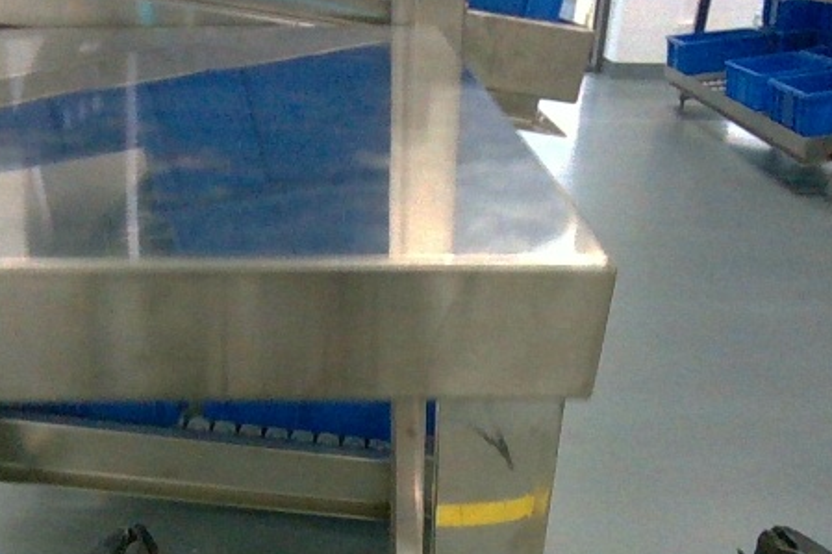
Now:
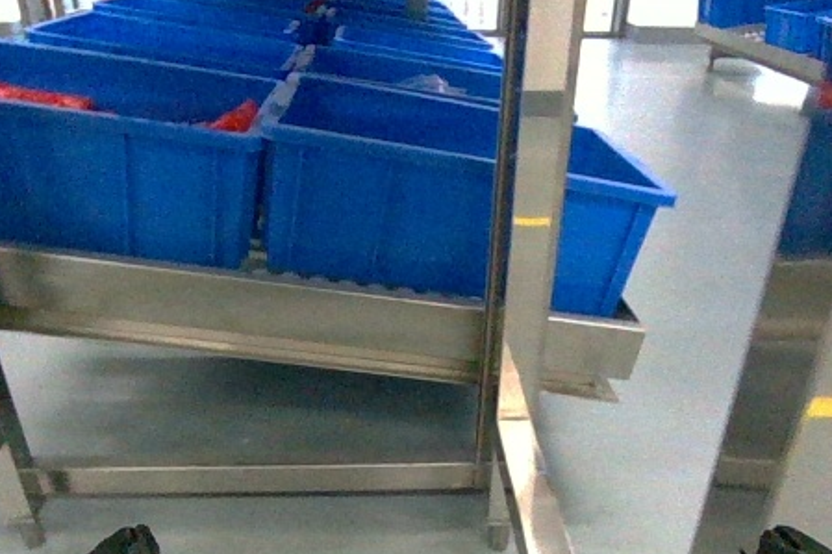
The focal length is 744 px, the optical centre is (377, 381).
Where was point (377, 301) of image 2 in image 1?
[296, 455]
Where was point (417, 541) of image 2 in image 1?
out of view
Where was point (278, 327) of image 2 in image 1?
[212, 475]
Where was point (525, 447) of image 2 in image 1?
out of view
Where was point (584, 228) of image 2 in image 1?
hidden
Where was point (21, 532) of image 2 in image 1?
out of view
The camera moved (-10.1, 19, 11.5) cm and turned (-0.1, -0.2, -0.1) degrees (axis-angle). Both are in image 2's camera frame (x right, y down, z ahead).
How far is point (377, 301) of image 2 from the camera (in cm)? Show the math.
Same point in image 1: (296, 455)
Lens distortion: small
Corrected for the turn = (296, 455) rotated by (0.1, 0.2, 0.1) degrees = (299, 454)
Parallax in y = 454 − 301 = 153 px
Pixels from centre = 454 − 381 = 73 px
Depth = (focal length × move down − pixels from centre × move ahead) / parallax = (744 × 19 − 73 × 11.5) / 153 = (14136 − 839.5) / 153 = 13296.5 / 153 = 86.9 cm
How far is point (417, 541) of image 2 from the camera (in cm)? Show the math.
Same point in image 1: out of view, so can't triangulate
Depth ≈ 92.0 cm
